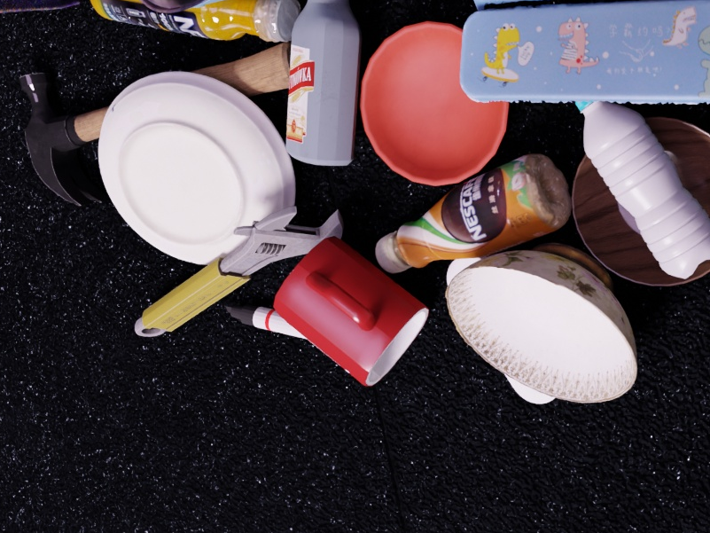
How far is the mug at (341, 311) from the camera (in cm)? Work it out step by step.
Opposite edges: (296, 266), (404, 352)
Physical size parallel to the image plane ≈ 11.0 cm
Size in the image = sqrt((404 - 296)^2 + (352 - 266)^2) = 138 px
Focal length ≈ 810 px
Depth = focal length * physical size / size in the image = 810 * 11.0 / 138 = 64.6 cm
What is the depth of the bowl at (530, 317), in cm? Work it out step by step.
Opposite edges: (469, 266), (630, 390)
Physical size parallel to the image plane ≈ 14.8 cm
Size in the image = sqrt((630 - 469)^2 + (390 - 266)^2) = 203 px
Depth = focal length * physical size / size in the image = 810 * 14.8 / 203 = 59.1 cm
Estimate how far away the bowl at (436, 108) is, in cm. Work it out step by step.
Opposite edges: (434, 22), (434, 186)
Physical size parallel to the image plane ≈ 12.6 cm
Size in the image = 186 - 22 = 164 px
Depth = focal length * physical size / size in the image = 810 * 12.6 / 164 = 62.2 cm
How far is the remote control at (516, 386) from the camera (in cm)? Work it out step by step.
Opposite edges: (457, 258), (533, 404)
Physical size parallel to the image plane ≈ 13.2 cm
Size in the image = sqrt((533 - 457)^2 + (404 - 258)^2) = 165 px
Depth = focal length * physical size / size in the image = 810 * 13.2 / 165 = 64.8 cm
